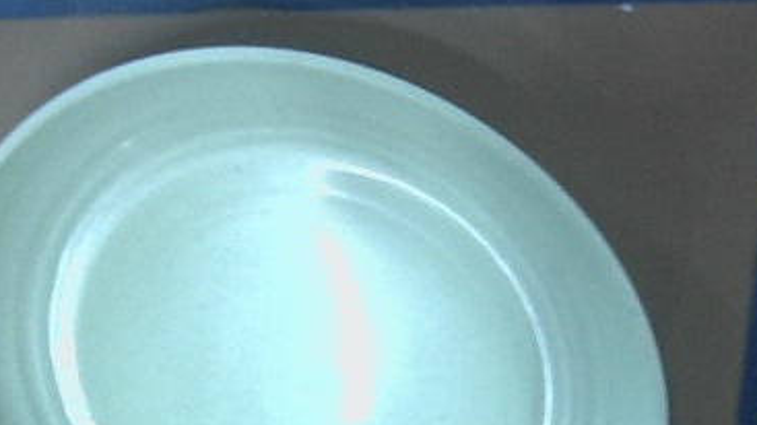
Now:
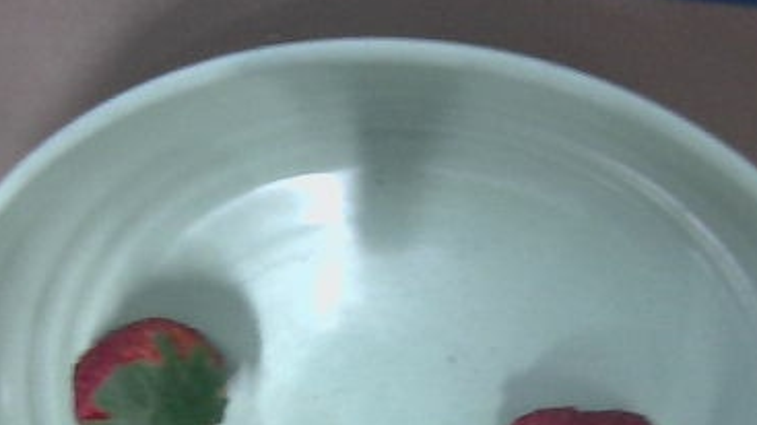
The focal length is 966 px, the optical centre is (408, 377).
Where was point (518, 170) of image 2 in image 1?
[319, 140]
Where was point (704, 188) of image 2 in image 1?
[435, 129]
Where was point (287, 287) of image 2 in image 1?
[186, 258]
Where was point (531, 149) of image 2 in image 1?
[320, 122]
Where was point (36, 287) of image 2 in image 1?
[6, 276]
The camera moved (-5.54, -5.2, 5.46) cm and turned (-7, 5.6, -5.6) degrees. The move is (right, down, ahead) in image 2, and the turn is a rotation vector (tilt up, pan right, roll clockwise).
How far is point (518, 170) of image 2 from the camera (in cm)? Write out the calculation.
In image 1: (319, 140)
Lens distortion: small
With the camera's turn undone = (319, 140) rotated by (7, -5.6, 5.6) degrees = (248, -6)
Parallax in x = 248 - 518 = -270 px
Pixels from centre = 248 - 408 = -160 px
Depth = (focal length × move right - pixels from centre × move ahead) / parallax = (966 × (-5.54) - (-160) × 5.46) / (-270) = (-5351.64 - (-873.6)) / (-270) = -4478.04 / (-270) = 16.6 cm
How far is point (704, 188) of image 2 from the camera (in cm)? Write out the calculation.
In image 1: (435, 129)
Lens distortion: small
With the camera's turn undone = (435, 129) rotated by (7, -5.6, 5.6) degrees = (371, -2)
Parallax in x = 371 - 704 = -333 px
Pixels from centre = 371 - 408 = -37 px
Depth = (focal length × move right - pixels from centre × move ahead) / parallax = (966 × (-5.54) - (-37) × 5.46) / (-333) = (-5351.64 - (-202.02)) / (-333) = -5149.62 / (-333) = 15.5 cm
